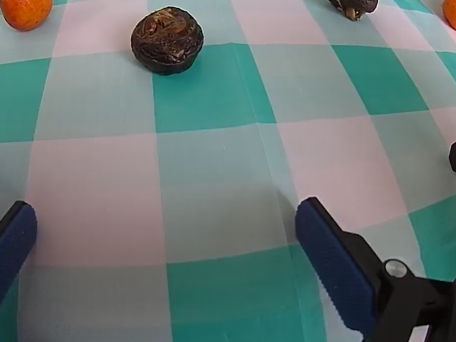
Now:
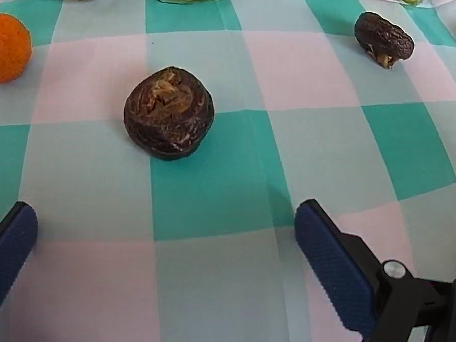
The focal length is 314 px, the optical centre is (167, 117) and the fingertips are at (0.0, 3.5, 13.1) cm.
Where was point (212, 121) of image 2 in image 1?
[202, 44]
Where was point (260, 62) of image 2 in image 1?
[243, 12]
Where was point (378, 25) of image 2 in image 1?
out of view
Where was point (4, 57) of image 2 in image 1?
[32, 3]
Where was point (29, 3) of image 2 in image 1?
out of view
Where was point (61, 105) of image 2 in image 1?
[77, 43]
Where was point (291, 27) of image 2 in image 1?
out of view
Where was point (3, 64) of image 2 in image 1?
[30, 9]
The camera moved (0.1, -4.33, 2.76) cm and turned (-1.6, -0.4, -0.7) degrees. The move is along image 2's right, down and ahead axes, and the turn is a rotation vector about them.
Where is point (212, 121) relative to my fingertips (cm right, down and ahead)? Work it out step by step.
Same point in image 1: (202, 44)
Lens distortion: small
Corrected for the turn = (202, 44) rotated by (1.6, 0.4, 0.7) degrees = (205, 35)
Disparity in y = 35 - 121 = -86 px
Pixels from centre = 35 - 117 = -82 px
Depth = (focal length * move down - pixels from centre * move ahead) / disparity = (314 * (-4.33) - (-82) * 2.76) / (-86) = (-1359.62 - (-226.32)) / (-86) = -1133.3 / (-86) = 13.2 cm
Right of the camera = (x - centre x) * depth / focal length = (212 - 167) * 13.2 / 314 = 1.9 cm
Down from the camera = (y - centre y) * depth / focal length = (121 - 117) * 13.2 / 314 = 0.2 cm
From the fingertips = (right, down, depth) - fingertips = (1.9, 0.2, 13.2) - (0.0, 3.5, 13.1) = (1.9, -3.3, 0.1) cm
Between the fingers? no
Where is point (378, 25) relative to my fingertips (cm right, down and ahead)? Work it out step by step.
Same point in image 1: out of view, so can't triangulate
Estimated depth: about 14.7 cm
Right of the camera: about 12.3 cm
Down from the camera: about -5.4 cm
From the fingertips = (right, down, depth) - fingertips = (12.3, -5.4, 14.7) - (0.0, 3.5, 13.1) = (12.3, -8.9, 1.6) cm
Between the fingers? no
